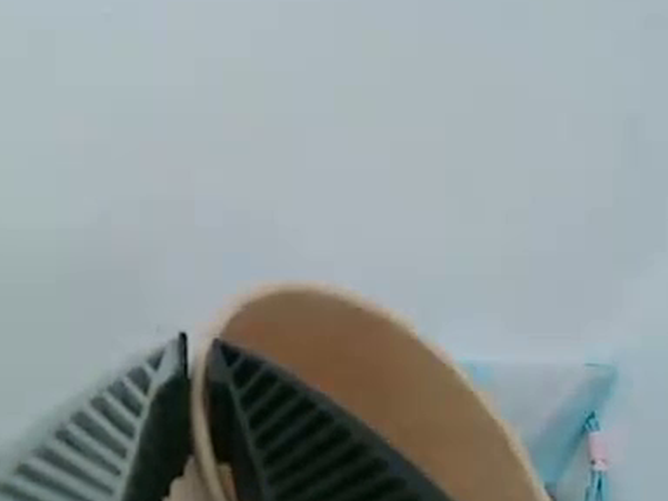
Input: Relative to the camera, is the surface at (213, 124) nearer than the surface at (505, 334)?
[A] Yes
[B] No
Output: A
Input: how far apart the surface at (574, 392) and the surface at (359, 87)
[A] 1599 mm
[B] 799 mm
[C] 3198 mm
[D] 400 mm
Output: D
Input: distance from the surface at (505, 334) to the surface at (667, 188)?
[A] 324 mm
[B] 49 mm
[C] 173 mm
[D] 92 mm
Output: C
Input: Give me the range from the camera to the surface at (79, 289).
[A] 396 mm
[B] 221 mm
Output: A
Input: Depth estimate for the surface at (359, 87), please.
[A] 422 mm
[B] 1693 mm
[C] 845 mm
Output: A
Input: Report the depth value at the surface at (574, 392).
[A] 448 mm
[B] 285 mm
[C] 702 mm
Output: C
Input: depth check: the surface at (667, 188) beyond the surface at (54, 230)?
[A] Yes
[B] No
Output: A
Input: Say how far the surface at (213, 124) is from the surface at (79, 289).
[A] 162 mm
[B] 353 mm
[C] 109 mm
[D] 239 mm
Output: C
